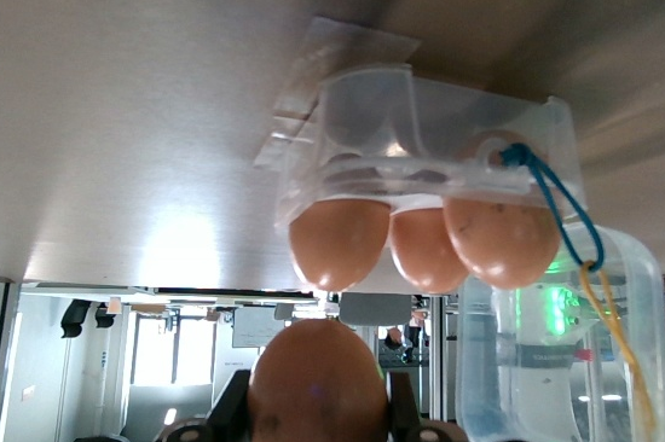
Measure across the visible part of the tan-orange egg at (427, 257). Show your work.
Physical size ≈ 3.8 cm
Edges: (407, 211), (442, 292)
Size in the image = √((442 - 407)² + (292 - 211)²) = 88 px
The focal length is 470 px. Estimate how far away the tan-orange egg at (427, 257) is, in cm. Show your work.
Depth = focal length · physical size / size in the image = 470 · 3.8 / 88 = 20.3 cm
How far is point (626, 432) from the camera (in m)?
0.171
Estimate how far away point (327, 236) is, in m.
0.176
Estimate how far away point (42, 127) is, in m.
0.189
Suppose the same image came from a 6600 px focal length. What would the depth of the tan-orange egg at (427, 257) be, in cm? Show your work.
Depth = focal length · physical size / size in the image = 6600 · 3.8 / 88 = 285.0 cm
